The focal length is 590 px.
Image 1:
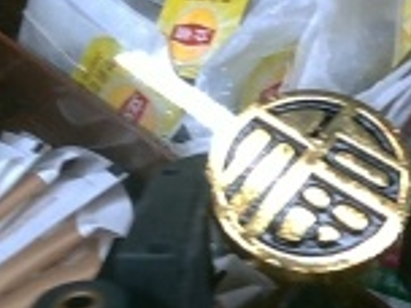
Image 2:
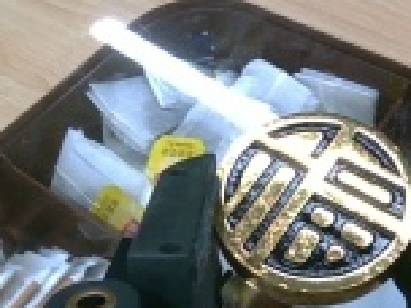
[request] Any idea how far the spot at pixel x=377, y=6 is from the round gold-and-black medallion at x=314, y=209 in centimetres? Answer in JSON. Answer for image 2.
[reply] {"result_cm": 30.6}
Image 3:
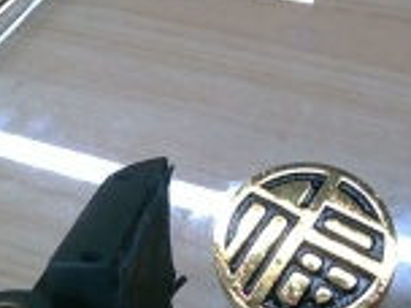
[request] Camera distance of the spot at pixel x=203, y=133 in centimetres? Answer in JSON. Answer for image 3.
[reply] {"result_cm": 15.7}
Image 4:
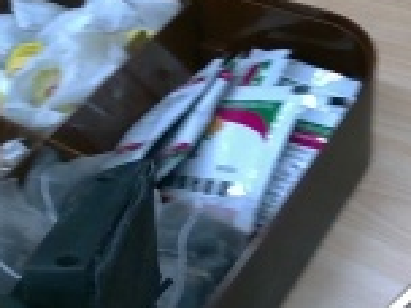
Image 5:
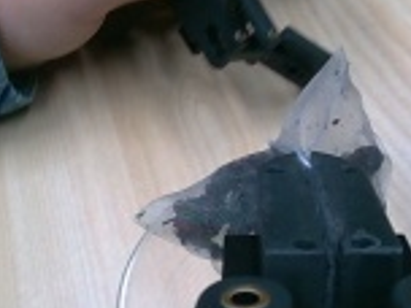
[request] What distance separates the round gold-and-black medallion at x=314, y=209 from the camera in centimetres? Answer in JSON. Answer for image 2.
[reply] {"result_cm": 9.2}
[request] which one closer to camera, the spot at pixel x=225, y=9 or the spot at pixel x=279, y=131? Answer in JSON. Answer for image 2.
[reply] {"result": "spot at pixel x=279, y=131"}
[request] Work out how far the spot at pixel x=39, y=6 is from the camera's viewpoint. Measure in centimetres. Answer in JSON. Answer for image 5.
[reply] {"result_cm": 28.8}
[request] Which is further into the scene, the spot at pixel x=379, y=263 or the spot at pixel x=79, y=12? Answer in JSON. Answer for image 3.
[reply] {"result": "spot at pixel x=79, y=12"}
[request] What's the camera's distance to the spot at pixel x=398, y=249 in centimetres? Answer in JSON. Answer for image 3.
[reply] {"result_cm": 13.0}
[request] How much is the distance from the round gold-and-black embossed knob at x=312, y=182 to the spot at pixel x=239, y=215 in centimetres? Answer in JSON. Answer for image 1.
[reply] {"result_cm": 1.2}
